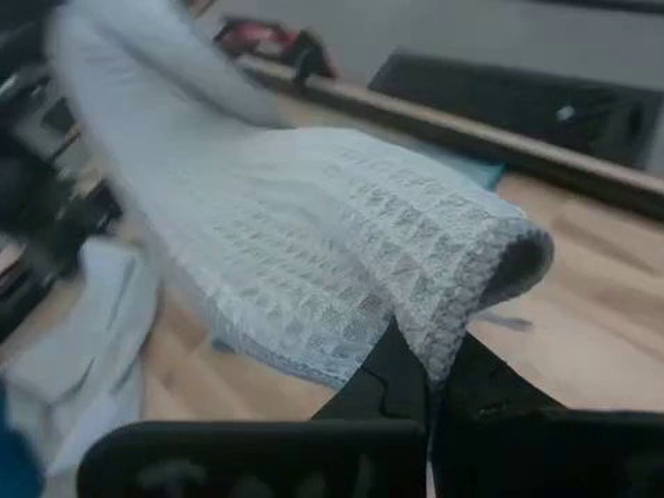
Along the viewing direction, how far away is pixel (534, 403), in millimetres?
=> 61 mm
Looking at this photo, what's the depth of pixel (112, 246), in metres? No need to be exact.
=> 0.59 m
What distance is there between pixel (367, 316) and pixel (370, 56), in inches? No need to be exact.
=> 48 in
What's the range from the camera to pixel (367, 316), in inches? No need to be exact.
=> 4 in
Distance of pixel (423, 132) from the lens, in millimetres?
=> 533 mm
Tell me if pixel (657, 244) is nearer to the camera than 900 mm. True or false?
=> True
